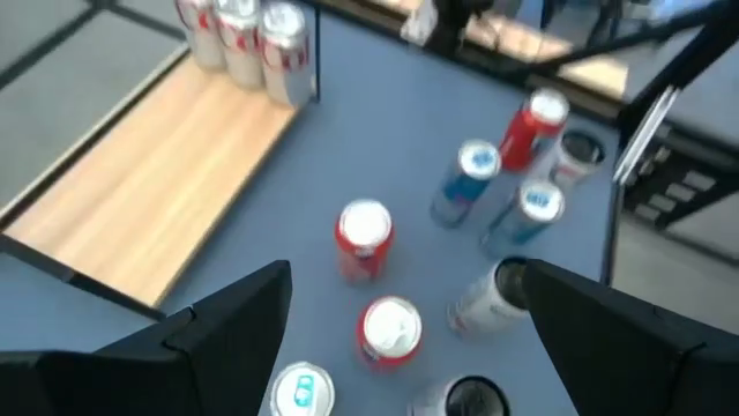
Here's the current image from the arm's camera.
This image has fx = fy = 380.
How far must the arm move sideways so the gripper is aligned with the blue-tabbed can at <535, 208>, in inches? 6.8 inches to the right.
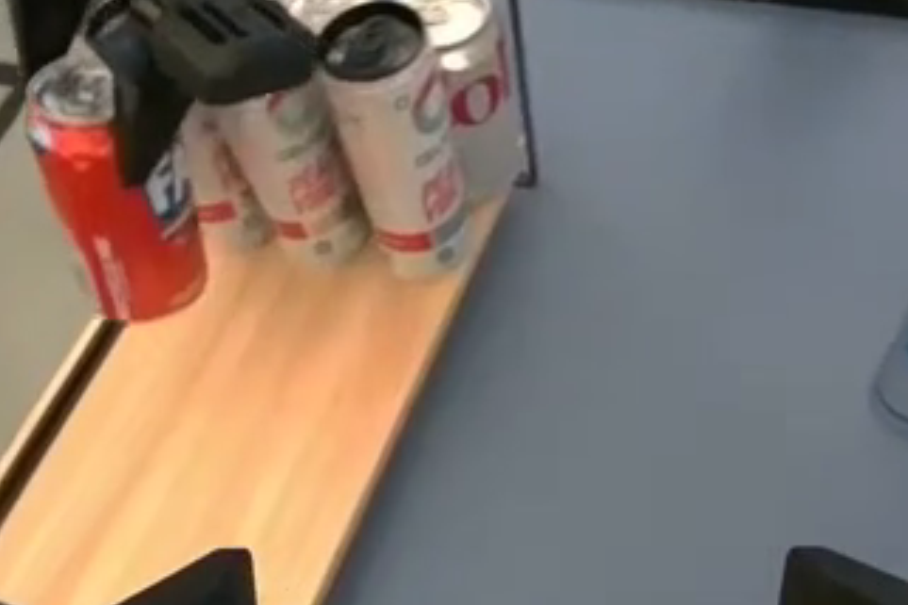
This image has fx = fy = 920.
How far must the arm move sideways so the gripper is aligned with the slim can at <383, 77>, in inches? 1.4 inches to the left.
